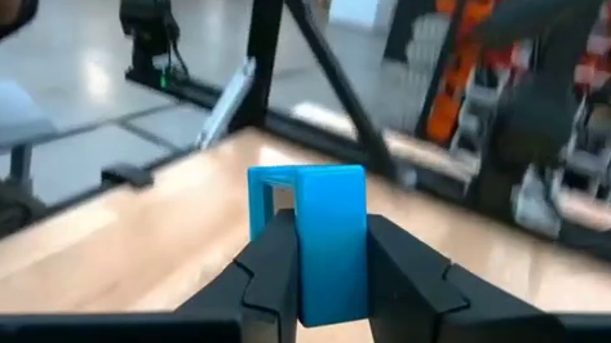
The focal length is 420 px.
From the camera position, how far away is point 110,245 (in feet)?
1.21

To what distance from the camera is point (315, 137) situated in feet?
2.08

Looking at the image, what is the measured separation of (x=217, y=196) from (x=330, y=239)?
15.54 inches

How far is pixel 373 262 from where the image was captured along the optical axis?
88mm

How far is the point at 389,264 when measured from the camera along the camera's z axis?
0.259 feet

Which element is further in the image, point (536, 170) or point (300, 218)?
point (536, 170)

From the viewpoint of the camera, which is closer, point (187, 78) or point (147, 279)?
point (147, 279)

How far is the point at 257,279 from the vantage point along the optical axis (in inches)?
2.71

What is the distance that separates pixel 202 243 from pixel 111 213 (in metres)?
0.10

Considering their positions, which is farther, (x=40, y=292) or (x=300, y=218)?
(x=40, y=292)

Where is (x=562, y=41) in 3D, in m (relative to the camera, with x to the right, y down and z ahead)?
(0.267, -0.136, 0.442)

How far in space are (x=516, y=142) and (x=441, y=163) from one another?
13.7cm

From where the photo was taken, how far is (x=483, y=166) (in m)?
0.52

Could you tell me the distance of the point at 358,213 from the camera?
9.3 cm

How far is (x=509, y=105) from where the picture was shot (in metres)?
0.48

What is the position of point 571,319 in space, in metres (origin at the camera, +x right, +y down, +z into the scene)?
(0.023, 0.013, 0.037)

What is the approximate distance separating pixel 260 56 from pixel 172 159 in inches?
7.92

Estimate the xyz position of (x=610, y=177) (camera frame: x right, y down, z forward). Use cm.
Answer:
(131.1, 2.4, 185.8)

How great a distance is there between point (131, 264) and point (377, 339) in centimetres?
31.5

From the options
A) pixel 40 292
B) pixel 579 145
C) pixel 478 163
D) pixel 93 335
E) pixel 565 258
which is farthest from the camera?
pixel 579 145

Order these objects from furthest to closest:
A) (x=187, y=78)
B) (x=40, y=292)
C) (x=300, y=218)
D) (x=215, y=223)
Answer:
(x=187, y=78), (x=215, y=223), (x=40, y=292), (x=300, y=218)

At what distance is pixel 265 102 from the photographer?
0.64m

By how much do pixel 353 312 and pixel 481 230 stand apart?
0.45m
